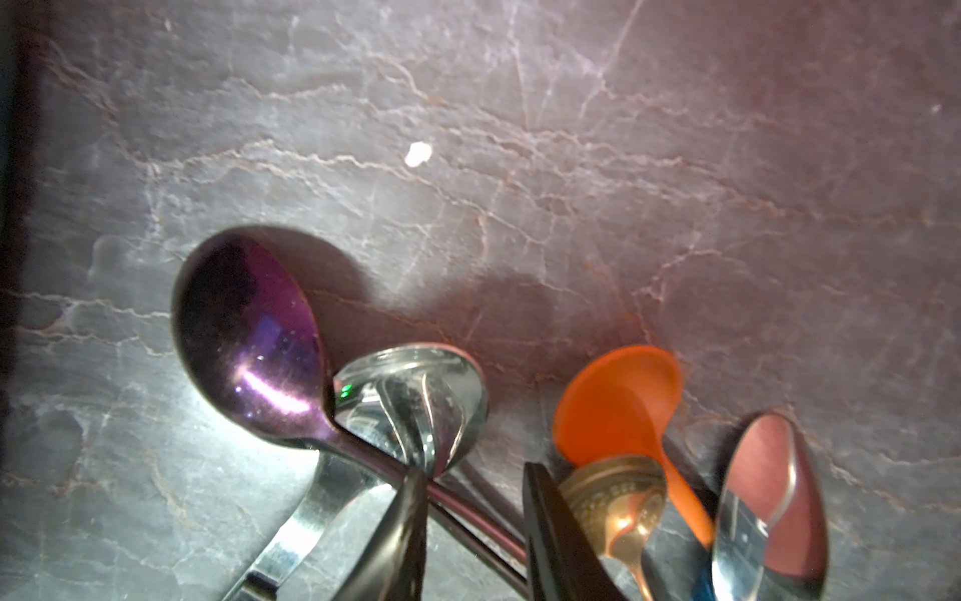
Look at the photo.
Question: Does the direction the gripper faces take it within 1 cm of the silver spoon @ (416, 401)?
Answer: No.

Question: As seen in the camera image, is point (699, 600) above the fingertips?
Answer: No.

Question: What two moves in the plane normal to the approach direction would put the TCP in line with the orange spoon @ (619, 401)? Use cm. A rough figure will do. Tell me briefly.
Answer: 4 cm right and 1 cm up, then it's aligned.

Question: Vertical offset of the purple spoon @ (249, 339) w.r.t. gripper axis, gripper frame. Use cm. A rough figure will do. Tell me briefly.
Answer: Approximately 4 cm up.

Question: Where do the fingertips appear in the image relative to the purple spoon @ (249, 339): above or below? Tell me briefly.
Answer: In the image, the fingertips are below the purple spoon @ (249, 339).

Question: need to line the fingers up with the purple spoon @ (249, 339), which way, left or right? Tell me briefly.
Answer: I'm going with left.

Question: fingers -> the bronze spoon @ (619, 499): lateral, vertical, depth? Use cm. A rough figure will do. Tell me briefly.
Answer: 4 cm right, 0 cm down and 0 cm back.

